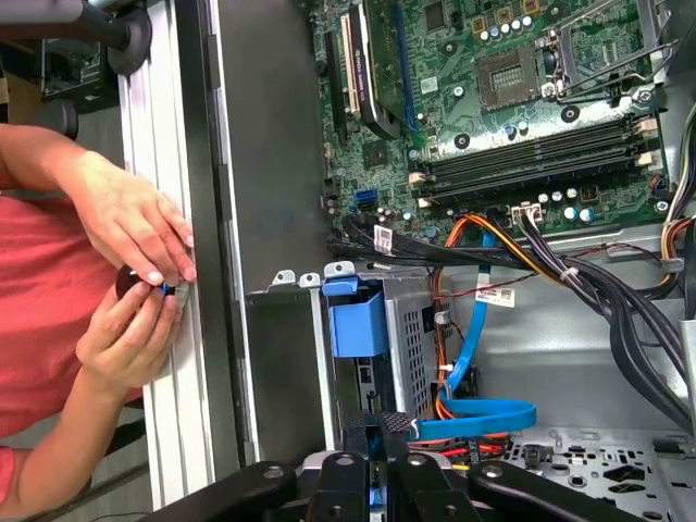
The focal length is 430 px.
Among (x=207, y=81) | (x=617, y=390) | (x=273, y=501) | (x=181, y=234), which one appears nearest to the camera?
(x=273, y=501)

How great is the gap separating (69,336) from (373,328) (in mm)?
574

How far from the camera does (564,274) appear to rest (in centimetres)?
24.5

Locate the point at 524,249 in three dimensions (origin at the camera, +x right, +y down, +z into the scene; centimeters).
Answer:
(10.9, -1.0, 26.1)

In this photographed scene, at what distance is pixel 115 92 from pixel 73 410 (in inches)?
65.51

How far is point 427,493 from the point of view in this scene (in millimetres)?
95

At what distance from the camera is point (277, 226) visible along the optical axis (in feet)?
0.949

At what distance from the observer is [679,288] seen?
0.249 m

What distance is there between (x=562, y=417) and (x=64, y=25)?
0.618 m

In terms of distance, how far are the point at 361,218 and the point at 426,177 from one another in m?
0.059

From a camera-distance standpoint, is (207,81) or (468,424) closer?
(468,424)

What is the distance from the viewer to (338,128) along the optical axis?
14.79 inches

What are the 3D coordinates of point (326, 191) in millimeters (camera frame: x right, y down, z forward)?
(-16, -64, 376)

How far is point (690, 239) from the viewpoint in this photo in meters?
0.215

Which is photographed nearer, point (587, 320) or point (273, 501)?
point (273, 501)

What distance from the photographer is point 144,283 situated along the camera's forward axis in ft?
1.434

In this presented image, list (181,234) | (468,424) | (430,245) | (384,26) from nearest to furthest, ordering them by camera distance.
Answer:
(468,424) → (430,245) → (384,26) → (181,234)

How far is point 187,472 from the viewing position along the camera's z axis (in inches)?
19.12

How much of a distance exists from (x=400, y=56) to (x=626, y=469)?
1.072 feet

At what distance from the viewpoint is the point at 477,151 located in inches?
12.61

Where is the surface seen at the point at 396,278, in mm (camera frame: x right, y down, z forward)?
(28, 7, 240)

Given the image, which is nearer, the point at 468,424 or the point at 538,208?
the point at 468,424

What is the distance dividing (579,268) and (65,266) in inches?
25.96
